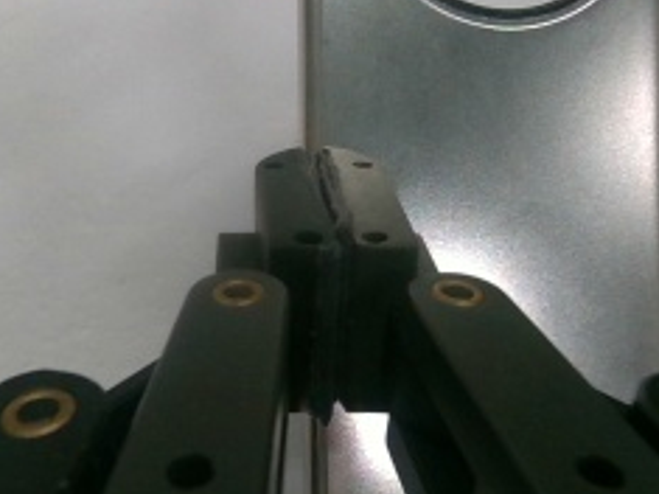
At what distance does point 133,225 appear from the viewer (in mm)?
173

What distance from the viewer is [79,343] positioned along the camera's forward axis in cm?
15.6

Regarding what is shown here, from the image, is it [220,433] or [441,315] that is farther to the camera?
[441,315]

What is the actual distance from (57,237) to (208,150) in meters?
0.053

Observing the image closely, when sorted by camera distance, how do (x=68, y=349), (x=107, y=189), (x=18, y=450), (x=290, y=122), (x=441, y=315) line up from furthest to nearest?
(x=290, y=122)
(x=107, y=189)
(x=68, y=349)
(x=441, y=315)
(x=18, y=450)

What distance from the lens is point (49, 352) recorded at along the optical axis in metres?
0.153

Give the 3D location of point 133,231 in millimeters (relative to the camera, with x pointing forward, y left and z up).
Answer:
(172, 57, 5)

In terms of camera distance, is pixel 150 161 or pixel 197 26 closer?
pixel 150 161

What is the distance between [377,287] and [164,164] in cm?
11.5

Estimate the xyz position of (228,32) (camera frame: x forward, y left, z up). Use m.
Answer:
(0.209, 0.035, 0.074)

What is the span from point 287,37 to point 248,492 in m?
0.189

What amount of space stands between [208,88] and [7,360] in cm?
10.4

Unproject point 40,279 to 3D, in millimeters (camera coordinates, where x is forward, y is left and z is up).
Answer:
(160, 79, -9)

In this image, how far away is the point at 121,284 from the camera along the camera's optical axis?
0.541 ft

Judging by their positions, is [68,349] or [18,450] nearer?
[18,450]

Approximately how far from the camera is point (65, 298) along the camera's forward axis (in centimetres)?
16.0

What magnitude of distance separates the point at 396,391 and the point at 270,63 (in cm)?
15.0

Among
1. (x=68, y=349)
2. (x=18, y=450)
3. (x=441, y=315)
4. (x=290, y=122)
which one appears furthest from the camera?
(x=290, y=122)

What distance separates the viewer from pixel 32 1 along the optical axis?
0.197 metres

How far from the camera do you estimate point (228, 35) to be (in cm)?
20.8

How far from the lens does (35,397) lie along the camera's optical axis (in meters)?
0.062

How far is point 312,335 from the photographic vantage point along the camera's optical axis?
0.089 m

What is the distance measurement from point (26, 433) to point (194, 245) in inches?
4.69
